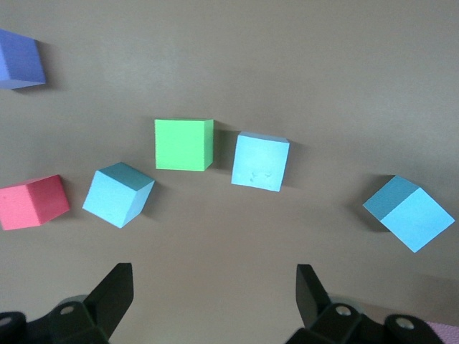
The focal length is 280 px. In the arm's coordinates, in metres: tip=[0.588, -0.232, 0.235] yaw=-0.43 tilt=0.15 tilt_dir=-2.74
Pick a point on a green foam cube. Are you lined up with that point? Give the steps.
Green foam cube: at (185, 143)
Where the gripper would land: (241, 184)
Offset right in the picture ≈ -0.063 m
Offset up in the picture ≈ 0.065 m
Picture right, in the arm's axes = (cos(yaw), sin(yaw)) = (cos(-0.43), sin(-0.43)) = (0.909, -0.417)
Picture up, in the arm's axes = (-sin(yaw), cos(yaw)) = (0.417, 0.909)
Move = offset right × picture right + offset up × picture up = -0.063 × (0.909, -0.417) + 0.065 × (0.417, 0.909) = (-0.030, 0.085) m
Target = tip + move = (0.588, -0.232) + (-0.030, 0.085) = (0.558, -0.147) m
Distance to move = √((-0.030)² + 0.085²) = 0.090 m
Lined up (within 0.02 m)? 0.090 ≥ 0.02, so no
